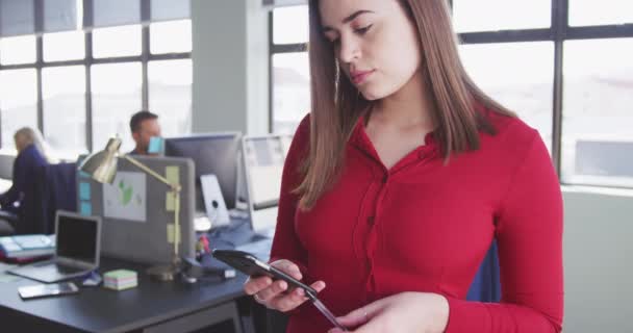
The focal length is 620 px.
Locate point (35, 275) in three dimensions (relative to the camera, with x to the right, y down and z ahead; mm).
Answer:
(-1056, 409, 2350)

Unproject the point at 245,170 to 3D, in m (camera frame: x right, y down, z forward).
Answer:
(-0.33, 0.02, 2.87)

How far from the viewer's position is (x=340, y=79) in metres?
1.16

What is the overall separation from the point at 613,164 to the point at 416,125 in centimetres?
322

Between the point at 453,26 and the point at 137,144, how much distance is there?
3.91 m

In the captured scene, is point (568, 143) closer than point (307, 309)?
No

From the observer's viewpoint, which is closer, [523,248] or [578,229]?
[523,248]

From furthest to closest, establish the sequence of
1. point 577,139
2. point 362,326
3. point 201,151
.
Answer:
point 577,139, point 201,151, point 362,326

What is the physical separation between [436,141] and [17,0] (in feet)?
24.3

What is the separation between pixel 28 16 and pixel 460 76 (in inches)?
281

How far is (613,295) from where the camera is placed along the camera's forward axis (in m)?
3.44

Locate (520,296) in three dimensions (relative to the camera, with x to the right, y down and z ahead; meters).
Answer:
(0.30, 0.19, 0.93)

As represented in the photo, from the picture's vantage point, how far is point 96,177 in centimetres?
224

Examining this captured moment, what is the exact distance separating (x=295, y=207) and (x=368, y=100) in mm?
242

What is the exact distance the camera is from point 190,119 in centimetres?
579

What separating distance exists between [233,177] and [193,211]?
2.74 feet

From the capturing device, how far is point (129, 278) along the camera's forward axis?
2.20m

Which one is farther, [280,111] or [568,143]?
[280,111]

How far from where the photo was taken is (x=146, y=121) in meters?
4.61

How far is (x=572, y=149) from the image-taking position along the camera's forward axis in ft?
12.9

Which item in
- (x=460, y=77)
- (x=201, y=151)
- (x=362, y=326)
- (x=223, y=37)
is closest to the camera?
(x=362, y=326)

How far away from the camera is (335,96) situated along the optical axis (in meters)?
1.16

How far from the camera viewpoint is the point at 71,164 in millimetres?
3887
